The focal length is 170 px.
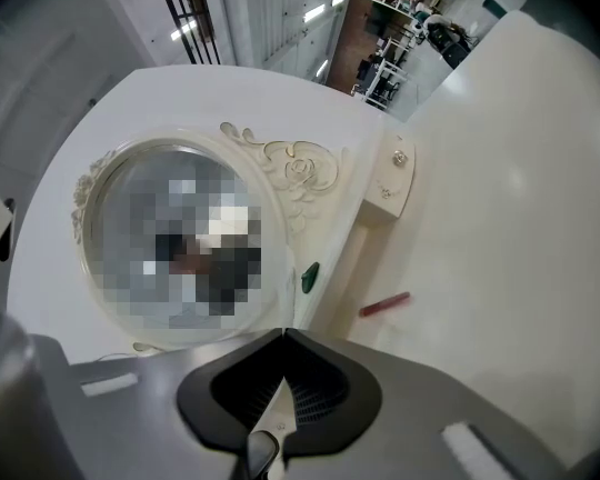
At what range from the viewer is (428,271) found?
167mm

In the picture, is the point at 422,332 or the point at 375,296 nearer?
the point at 422,332

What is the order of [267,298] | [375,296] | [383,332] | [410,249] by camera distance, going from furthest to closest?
[267,298] → [375,296] → [410,249] → [383,332]

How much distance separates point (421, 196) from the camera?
0.739 ft

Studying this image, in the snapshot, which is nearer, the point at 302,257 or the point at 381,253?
the point at 381,253

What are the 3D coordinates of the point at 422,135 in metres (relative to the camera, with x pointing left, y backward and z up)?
(-0.244, -0.266, 0.210)

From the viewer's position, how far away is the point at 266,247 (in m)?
0.327

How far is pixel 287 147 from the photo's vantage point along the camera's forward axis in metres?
0.361

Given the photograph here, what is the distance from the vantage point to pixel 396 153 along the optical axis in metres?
0.254

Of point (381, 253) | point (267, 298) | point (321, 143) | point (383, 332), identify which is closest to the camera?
point (383, 332)

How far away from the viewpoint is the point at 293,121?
38.6cm

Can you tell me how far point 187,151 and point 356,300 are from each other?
1.718ft

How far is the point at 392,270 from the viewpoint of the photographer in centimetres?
22.8

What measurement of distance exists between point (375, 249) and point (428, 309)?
6.44 inches

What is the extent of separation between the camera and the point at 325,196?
1.185 feet

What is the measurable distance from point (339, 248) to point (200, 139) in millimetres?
397

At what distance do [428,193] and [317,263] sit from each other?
20.0 centimetres

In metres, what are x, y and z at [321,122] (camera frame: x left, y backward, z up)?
(-0.060, -0.397, 0.309)

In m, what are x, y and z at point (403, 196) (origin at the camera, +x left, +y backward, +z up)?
(-0.172, -0.254, 0.074)

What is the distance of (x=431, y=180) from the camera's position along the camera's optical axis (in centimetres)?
21.4

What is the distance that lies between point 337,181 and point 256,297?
302 mm

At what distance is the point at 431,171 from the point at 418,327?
225 millimetres
